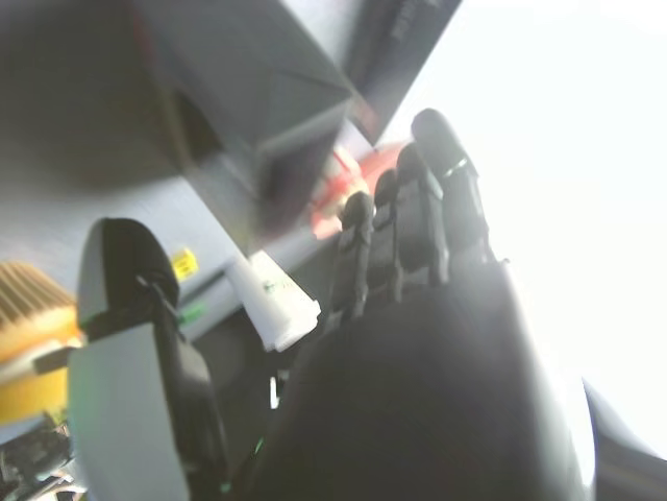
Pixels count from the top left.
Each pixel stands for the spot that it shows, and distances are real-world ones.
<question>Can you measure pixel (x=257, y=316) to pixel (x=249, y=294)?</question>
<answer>roughly 3.0 centimeters</answer>
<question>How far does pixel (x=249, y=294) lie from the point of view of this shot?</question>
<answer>roughly 42.6 centimeters</answer>
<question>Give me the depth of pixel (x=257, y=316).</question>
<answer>roughly 43.0 centimeters</answer>
